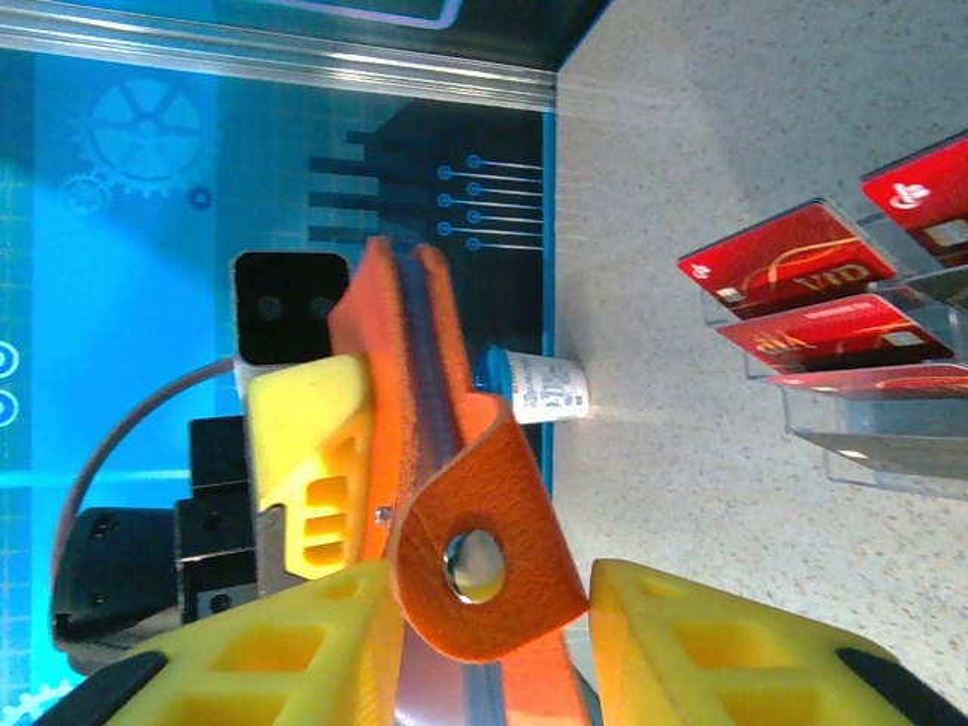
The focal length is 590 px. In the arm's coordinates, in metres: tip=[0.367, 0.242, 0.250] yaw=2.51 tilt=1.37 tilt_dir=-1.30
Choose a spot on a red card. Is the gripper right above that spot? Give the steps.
Red card: pixel (802, 257)
Where the gripper would land: right of the picture
Offset right in the picture ~ -0.076 m
Offset up in the picture ~ 0.098 m
Picture right, in the arm's axes = (cos(yaw), sin(yaw)) = (cos(2.51), sin(2.51)) = (-0.807, 0.590)
Picture up, in the arm's axes = (-sin(yaw), cos(yaw)) = (-0.590, -0.807)
Move = offset right * picture right + offset up * picture up = -0.076 * (-0.807, 0.590) + 0.098 * (-0.590, -0.807) = (0.004, -0.124) m
Goal = tip + move = (0.367, 0.242) + (0.004, -0.124) = (0.371, 0.118) m
Distance to move = sqrt(0.004**2 + (-0.124)**2) = 0.124 m
Lined up (within 0.02 m)? 0.124 >= 0.02, so no
